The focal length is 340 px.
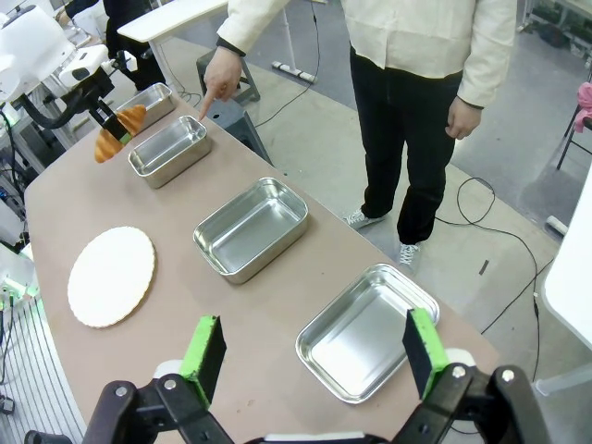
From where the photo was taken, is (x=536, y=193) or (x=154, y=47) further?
(x=536, y=193)

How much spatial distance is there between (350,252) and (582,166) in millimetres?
2053

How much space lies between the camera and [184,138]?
796 mm

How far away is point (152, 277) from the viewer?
1.925 feet

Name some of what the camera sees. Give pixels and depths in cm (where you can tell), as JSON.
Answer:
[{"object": "bread", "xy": [104, 147], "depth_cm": 56.5}, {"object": "container", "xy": [170, 148]}]

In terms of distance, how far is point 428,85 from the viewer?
2.392ft

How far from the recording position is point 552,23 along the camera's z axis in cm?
232.2

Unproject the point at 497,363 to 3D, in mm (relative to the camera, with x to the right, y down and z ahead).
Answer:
(301, 202, 411)

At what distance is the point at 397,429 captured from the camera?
38.7 centimetres

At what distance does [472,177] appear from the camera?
166.3 centimetres

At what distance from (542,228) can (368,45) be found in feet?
4.491

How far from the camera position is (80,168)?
2.728ft

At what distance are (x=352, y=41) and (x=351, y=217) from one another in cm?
91.6

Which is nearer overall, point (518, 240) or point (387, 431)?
point (387, 431)

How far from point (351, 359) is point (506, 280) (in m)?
1.240

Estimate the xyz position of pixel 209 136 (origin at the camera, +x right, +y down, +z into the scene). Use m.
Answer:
(-0.200, -0.212, 0.732)

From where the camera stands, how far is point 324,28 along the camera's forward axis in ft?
9.618

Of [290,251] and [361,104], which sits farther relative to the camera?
[361,104]
